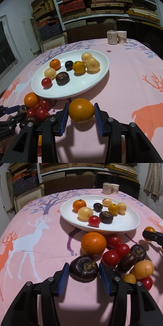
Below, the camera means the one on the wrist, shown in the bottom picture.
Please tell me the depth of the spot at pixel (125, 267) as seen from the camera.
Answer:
Around 10.0 centimeters
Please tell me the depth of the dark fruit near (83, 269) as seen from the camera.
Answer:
Around 11.2 centimeters
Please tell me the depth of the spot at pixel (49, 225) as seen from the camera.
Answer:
Around 21.7 centimeters
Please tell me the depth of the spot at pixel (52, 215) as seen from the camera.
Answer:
Around 26.0 centimeters
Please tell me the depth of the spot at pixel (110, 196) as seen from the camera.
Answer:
Around 41.7 centimeters
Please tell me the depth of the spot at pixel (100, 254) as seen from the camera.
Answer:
Around 13.5 centimeters
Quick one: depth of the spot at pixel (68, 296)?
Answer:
Around 10.1 centimeters
